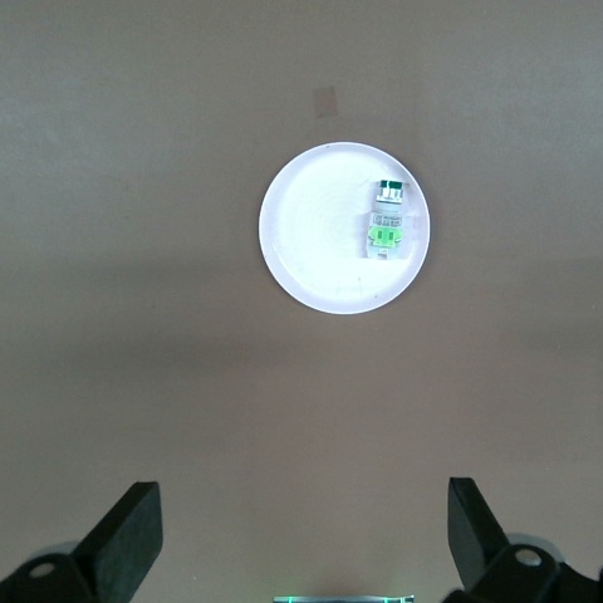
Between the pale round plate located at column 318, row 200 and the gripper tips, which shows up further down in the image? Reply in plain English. The gripper tips are further down in the image.
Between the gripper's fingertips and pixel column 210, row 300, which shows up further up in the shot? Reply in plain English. In the shot, pixel column 210, row 300 appears further up.
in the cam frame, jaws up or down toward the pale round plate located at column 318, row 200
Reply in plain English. I'd say up.
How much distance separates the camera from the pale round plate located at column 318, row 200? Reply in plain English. About 0.533 meters from the camera.
